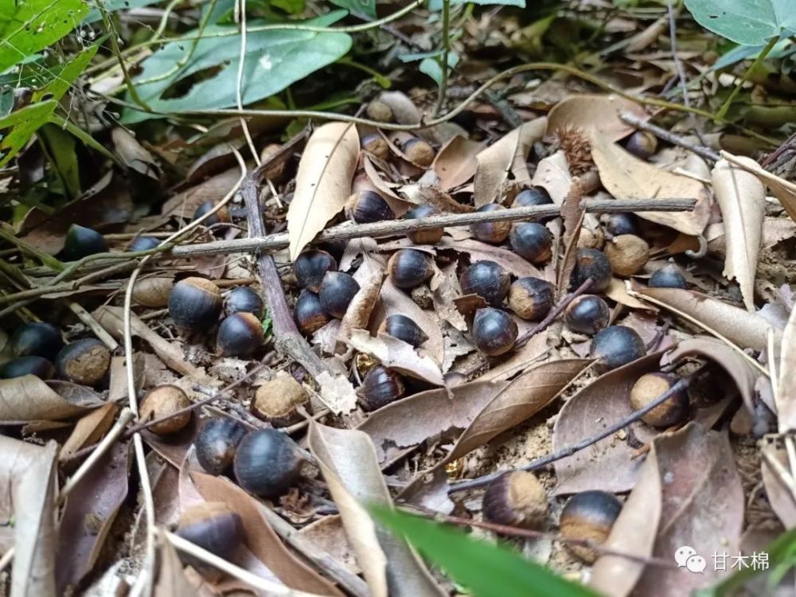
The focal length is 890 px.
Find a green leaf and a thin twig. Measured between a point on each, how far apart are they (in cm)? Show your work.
Green leaf: at (221, 66), depth ≈ 31.3 cm
Thin twig: at (579, 445), depth ≈ 19.7 cm
Gap in the image plane ≈ 15.3 cm
Depth gap = 31.3 - 19.7 = 11.6 cm
Straight-line distance = √(gap in the image plane² + depth gap²) = √(15.3² + 11.6²) = 19.2 cm
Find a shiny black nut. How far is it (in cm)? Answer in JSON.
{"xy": [588, 520], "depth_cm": 18.4}
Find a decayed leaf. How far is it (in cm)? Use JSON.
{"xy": [741, 223], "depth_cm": 23.1}
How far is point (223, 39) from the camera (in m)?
0.303
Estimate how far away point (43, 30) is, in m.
0.233
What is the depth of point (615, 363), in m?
0.212
